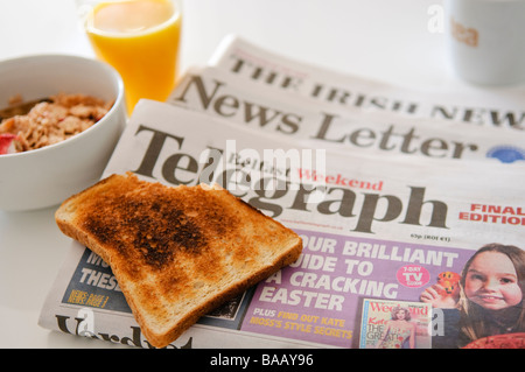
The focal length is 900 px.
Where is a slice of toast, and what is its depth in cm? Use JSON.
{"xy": [176, 247], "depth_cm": 42.8}
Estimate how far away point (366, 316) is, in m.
0.40
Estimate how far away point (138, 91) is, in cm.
56.4
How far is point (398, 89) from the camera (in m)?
0.57
